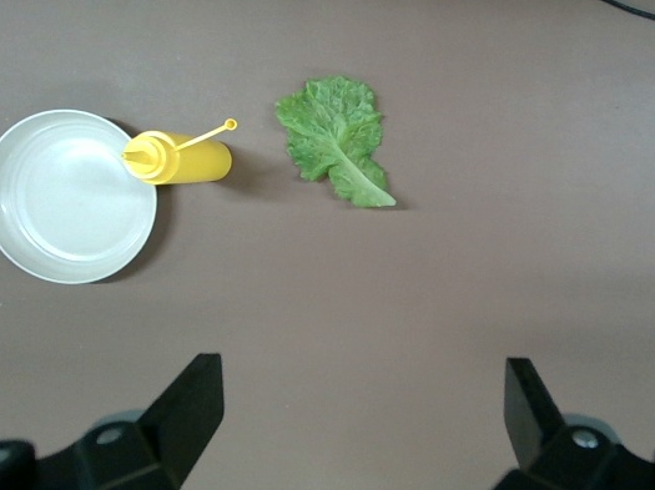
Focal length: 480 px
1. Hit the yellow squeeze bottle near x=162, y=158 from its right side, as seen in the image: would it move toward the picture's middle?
no
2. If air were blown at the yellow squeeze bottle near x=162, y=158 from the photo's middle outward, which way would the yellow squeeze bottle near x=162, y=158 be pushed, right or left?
left
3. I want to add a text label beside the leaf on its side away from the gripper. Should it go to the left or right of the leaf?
left
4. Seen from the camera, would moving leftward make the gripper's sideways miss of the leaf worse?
no
